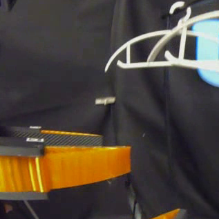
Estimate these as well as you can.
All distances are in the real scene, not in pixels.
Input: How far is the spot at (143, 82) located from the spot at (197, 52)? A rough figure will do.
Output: 34 cm.
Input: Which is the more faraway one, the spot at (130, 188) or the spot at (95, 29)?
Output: The spot at (130, 188).
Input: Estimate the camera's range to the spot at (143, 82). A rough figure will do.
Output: 108 cm.
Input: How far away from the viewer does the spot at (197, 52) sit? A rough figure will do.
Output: 81 cm.
